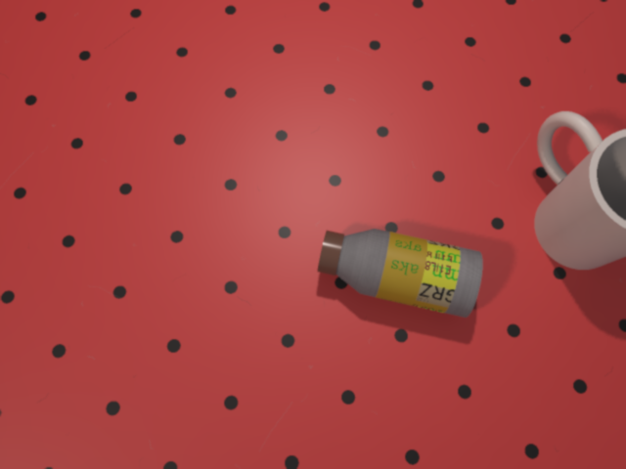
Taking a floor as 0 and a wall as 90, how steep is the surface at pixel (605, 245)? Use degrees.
88 deg
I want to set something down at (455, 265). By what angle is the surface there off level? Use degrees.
10 deg
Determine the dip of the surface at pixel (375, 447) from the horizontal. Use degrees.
0 deg
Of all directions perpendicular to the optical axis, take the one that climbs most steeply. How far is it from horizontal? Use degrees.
17 deg
